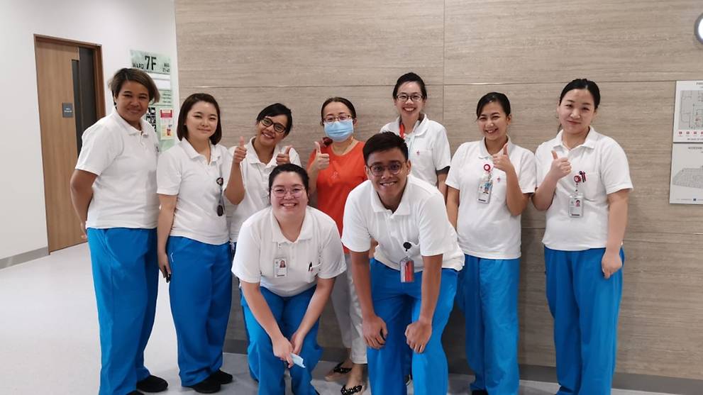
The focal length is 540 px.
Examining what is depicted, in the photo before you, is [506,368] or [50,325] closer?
[506,368]

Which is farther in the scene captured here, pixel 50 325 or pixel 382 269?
pixel 50 325

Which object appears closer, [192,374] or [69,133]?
[192,374]

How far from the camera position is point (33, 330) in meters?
4.03

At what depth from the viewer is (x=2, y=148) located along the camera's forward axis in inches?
229

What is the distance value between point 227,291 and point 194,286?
236 millimetres

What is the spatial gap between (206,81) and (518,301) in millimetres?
2416

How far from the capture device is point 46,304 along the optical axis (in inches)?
182

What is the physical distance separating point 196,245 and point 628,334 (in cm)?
250

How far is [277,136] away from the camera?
317 cm

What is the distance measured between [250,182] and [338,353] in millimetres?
1282

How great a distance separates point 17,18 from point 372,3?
4.67m

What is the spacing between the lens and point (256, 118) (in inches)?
138

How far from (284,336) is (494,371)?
1.11m

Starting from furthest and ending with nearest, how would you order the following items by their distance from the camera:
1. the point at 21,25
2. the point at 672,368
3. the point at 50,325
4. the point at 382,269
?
the point at 21,25 > the point at 50,325 > the point at 672,368 > the point at 382,269

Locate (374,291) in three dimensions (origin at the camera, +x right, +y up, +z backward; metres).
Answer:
(0.11, -0.45, -2.59)

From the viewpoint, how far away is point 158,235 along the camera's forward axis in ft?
9.64

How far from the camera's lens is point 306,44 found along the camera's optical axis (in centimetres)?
339

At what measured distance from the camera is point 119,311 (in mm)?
2855

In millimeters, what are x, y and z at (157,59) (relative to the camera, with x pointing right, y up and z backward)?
(-2958, 2102, -8312)

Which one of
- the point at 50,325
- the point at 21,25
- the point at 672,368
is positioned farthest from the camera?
the point at 21,25

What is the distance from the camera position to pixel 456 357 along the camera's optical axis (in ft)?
11.1

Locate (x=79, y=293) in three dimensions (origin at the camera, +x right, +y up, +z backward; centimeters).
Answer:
(-247, -87, -495)
